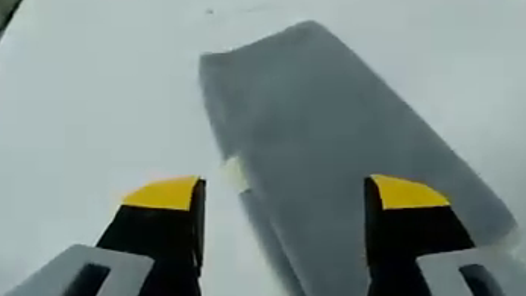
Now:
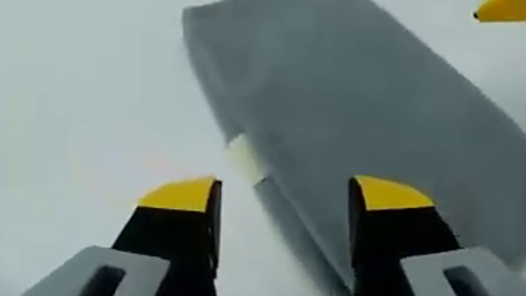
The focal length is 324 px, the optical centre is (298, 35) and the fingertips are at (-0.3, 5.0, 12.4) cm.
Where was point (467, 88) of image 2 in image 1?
[434, 139]
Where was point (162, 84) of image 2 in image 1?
[178, 116]
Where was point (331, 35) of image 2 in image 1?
[319, 85]
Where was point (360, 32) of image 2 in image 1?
[346, 83]
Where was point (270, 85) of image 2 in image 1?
[267, 123]
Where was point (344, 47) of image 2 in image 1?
[329, 96]
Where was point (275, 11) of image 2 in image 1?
[276, 62]
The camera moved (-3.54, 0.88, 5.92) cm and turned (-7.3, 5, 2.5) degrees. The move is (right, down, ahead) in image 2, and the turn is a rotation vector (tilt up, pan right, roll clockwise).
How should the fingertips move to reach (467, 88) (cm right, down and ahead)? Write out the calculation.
Match in image 1: (434, 139)
Lens distortion: too large to triangulate
Estimated depth ≈ 23.8 cm
Right of the camera ≈ 14.0 cm
Down from the camera ≈ 4.4 cm
Offset = (right, down, depth) - fingertips = (14.0, 4.4, 23.8) - (-0.3, 5.0, 12.4) = (14.3, -0.6, 11.4) cm
Between the fingers? no
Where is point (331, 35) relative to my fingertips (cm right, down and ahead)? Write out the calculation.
Match in image 1: (319, 85)
Lens distortion: small
With the camera's turn undone = (319, 85) rotated by (7.3, -5, -2.5) degrees = (292, 43)
Parallax in x = 292 - 331 = -39 px
Pixels from centre = 292 - 298 = -6 px
Depth = (focal length * move right - pixels from centre * move ahead) / parallax = (324 * (-3.54) - (-6) * 5.92) / (-39) = (-1146.96 - (-35.52)) / (-39) = -1111.44 / (-39) = 28.5 cm
Right of the camera = (x - centre x) * depth / focal length = (331 - 298) * 28.5 / 324 = 2.9 cm
Down from the camera = (y - centre y) * depth / focal length = (35 - 35) * 28.5 / 324 = 0.0 cm
Offset = (right, down, depth) - fingertips = (2.9, 0.0, 28.5) - (-0.3, 5.0, 12.4) = (3.2, -5.0, 16.1) cm
Between the fingers? no
